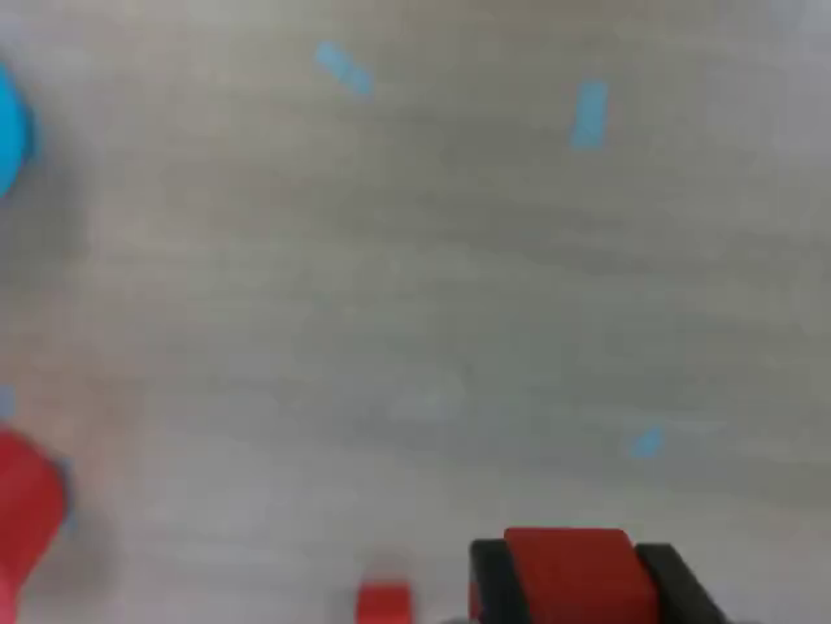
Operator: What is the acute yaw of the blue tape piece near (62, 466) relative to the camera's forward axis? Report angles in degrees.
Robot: 1
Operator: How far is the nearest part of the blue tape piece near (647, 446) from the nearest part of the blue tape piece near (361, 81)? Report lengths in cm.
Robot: 18.8
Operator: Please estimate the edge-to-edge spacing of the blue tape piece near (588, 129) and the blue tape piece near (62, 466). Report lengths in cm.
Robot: 26.5
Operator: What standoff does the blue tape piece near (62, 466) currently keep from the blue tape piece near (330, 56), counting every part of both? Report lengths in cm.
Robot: 21.7
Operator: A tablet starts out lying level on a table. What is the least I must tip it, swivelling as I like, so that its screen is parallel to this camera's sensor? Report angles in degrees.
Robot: 24
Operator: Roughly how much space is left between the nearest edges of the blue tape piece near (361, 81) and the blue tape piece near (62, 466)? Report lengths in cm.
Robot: 21.7
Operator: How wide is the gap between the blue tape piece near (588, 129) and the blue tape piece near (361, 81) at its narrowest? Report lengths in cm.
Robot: 7.6
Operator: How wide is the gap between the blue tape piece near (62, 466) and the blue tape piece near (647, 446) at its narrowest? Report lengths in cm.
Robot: 25.6
